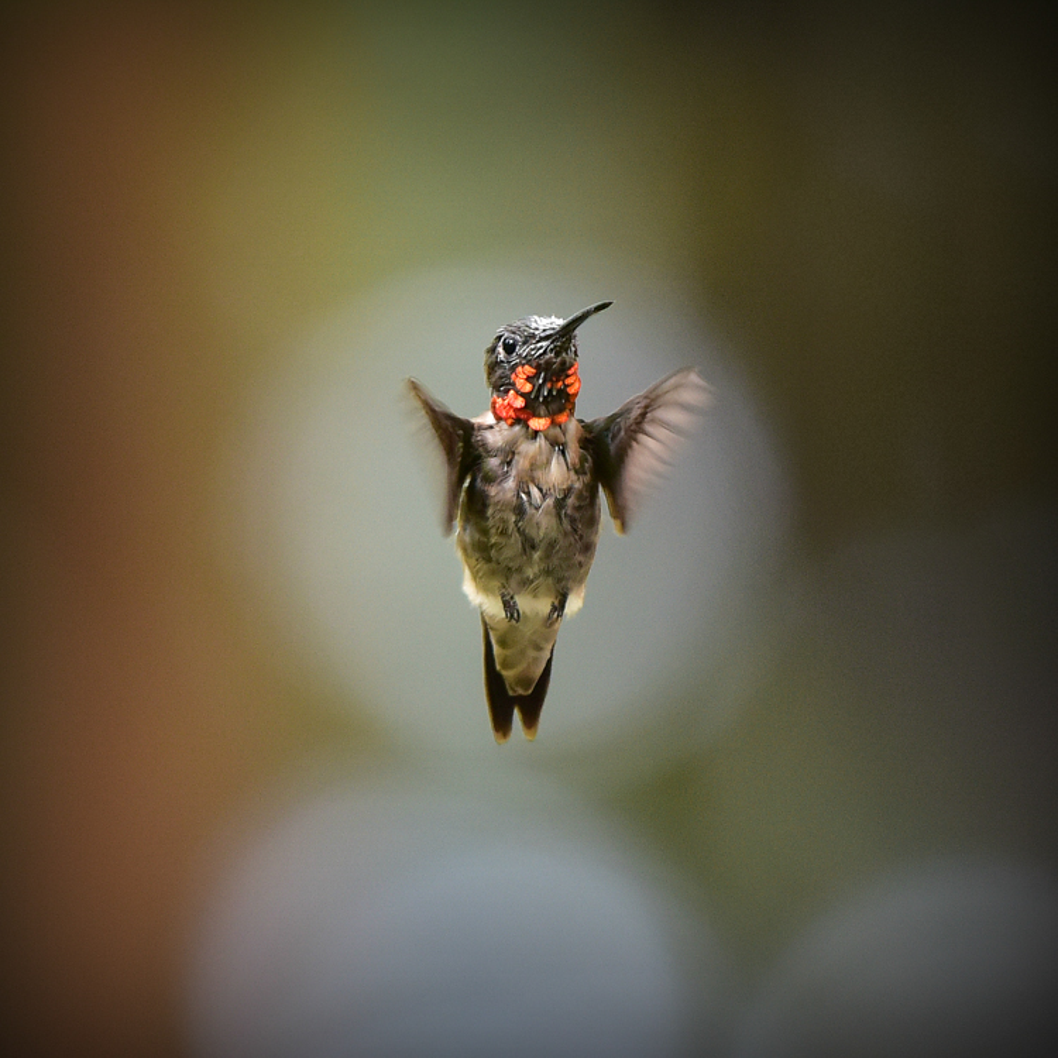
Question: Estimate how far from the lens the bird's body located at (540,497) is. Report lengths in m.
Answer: Its depth is about 0.243 m.

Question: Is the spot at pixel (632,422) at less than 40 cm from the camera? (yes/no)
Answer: Yes

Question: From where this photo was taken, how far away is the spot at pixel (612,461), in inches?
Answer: Its depth is about 10.2 in.

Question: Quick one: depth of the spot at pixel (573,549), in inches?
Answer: About 9.9 in from the camera.

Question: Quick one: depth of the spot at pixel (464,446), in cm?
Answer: The depth is 24.4 cm.

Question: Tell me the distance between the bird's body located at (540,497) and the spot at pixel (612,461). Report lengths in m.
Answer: Around 0.022 m.

